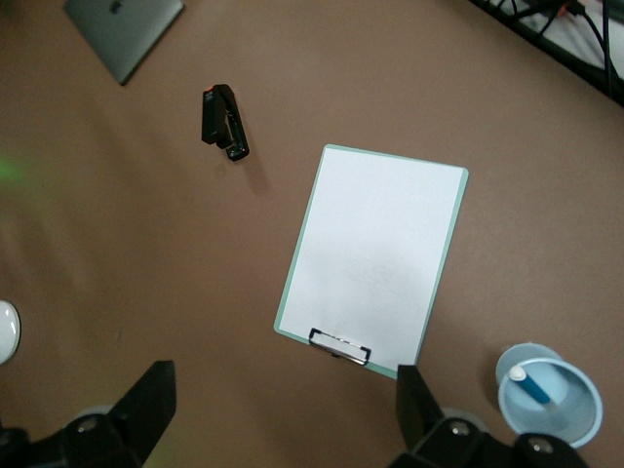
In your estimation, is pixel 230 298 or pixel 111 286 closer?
pixel 230 298

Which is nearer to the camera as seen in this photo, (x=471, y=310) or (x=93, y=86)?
(x=471, y=310)

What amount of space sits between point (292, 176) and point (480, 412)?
0.434 m

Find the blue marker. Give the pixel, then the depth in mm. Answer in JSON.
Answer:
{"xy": [534, 386], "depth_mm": 399}

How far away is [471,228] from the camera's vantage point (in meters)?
0.513

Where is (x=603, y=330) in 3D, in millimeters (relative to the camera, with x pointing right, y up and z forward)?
(345, -113, 446)

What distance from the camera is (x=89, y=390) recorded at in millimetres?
728

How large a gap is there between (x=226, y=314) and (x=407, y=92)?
18.06 inches

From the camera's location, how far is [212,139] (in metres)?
0.595

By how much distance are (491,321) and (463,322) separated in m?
0.035

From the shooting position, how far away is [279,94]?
65.0 centimetres

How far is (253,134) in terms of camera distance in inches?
25.94

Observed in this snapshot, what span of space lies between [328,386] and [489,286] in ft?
0.890

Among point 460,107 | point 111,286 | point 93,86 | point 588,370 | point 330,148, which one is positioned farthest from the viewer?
point 93,86

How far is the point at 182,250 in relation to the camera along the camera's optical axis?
0.686 metres

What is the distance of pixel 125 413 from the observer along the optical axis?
0.370 ft

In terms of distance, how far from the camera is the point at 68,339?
0.765m

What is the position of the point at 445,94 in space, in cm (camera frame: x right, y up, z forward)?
(19.1, 20.7, 54.7)
